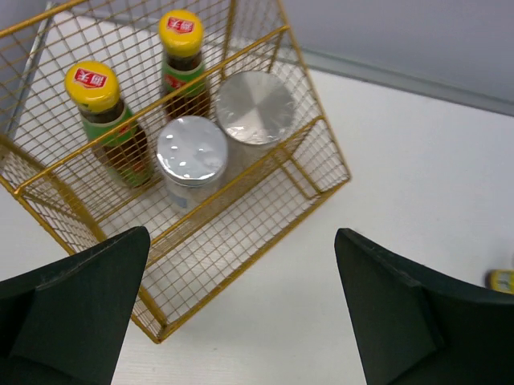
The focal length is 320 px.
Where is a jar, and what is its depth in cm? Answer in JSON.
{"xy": [91, 84], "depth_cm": 19.9}
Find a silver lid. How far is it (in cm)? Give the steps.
Position in the image: (254, 102)
Endpoints: (215, 108), (294, 108)
Span in pixels = 294 - 215 = 79 px
Actual span ≈ 6.5 cm
Distance = focal length × actual span / span in pixels = 320 × 6.5 / 79 = 26.3 cm
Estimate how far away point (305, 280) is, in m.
0.426
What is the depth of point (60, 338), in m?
0.083
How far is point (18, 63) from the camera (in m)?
0.429
